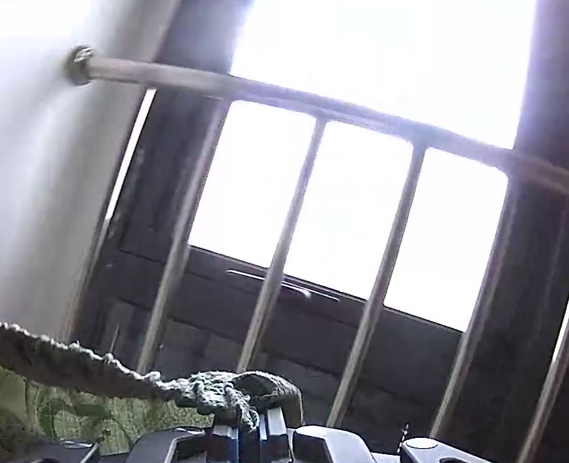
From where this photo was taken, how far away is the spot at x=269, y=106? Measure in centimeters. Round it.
It's 69 cm away.

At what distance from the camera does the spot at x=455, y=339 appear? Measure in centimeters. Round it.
66 cm, roughly.

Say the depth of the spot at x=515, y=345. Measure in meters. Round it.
Depth: 0.62 m.

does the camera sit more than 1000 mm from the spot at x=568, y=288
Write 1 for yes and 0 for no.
0

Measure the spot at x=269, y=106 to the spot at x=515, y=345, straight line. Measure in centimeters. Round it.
roughly 47 cm

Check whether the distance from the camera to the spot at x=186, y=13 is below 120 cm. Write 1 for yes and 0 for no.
1

